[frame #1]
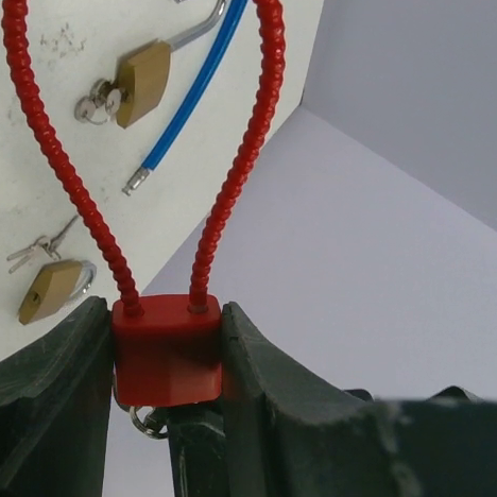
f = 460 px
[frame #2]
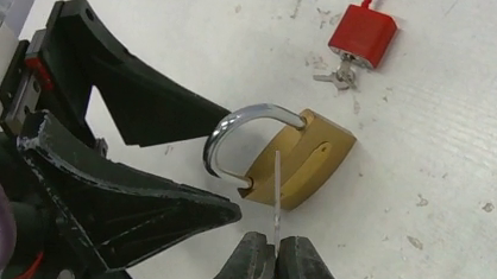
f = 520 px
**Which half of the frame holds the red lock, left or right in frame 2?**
Right.

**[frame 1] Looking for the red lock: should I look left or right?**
Left.

